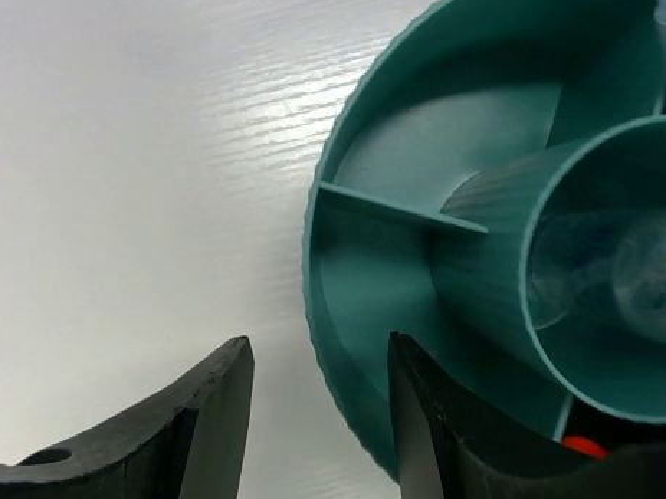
viewer distance to the spot at pixel (120,453) ... 7 centimetres.
the spot at pixel (448,272) camera distance ... 17 centimetres.
d(the spot at pixel (120,453), the spot at pixel (448,272)) ... 11 centimetres.
